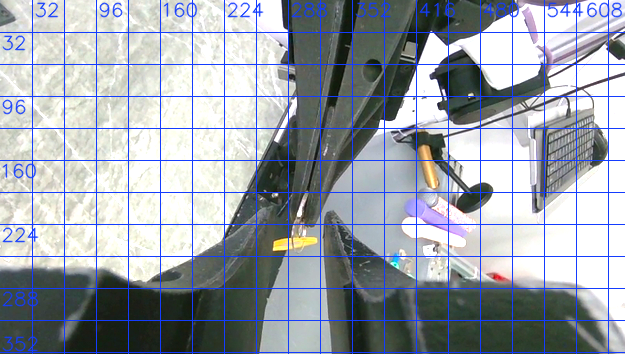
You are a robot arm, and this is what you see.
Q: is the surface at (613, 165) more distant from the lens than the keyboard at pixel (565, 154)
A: yes
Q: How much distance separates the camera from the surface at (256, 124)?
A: 26.8 inches
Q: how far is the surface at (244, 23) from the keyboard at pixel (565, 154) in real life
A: 27.5 inches
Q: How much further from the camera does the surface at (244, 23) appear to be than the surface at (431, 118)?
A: 9.3 inches
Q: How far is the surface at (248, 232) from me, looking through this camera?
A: 4.4 inches
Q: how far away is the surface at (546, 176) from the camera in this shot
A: 22.5 inches
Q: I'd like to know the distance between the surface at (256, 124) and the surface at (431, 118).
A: 13.5 inches
